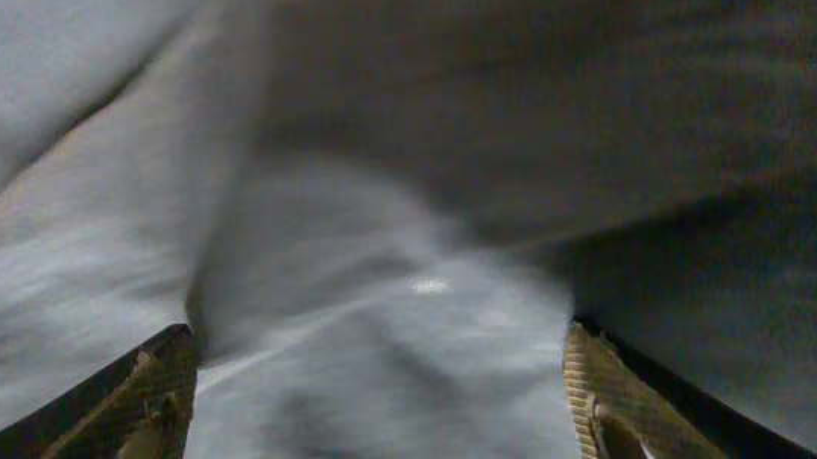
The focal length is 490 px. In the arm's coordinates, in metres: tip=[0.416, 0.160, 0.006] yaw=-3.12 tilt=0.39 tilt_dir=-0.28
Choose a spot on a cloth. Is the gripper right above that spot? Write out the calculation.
Cloth: pixel (450, 93)
Where the gripper would land: (403, 319)
Error right in the picture ≈ 0.008 m
Error up in the picture ≈ 0.050 m
Picture right, in the arm's axes = (cos(yaw), sin(yaw)) = (cos(-3.12), sin(-3.12)) = (-1.000, -0.022)
Picture up, in the arm's axes = (-sin(yaw), cos(yaw)) = (0.022, -1.000)
Move = error right * picture right + error up * picture up = 0.008 * (-1.000, -0.022) + 0.050 * (0.022, -1.000) = (-0.007, -0.050) m
Goal = tip + move = (0.416, 0.160) + (-0.007, -0.050) = (0.409, 0.110) m
Distance to move = sqrt((-0.007)^2 + (-0.050)^2) = 0.050 m
Lined up (within 0.02 m)? 0.050 >= 0.02, so no
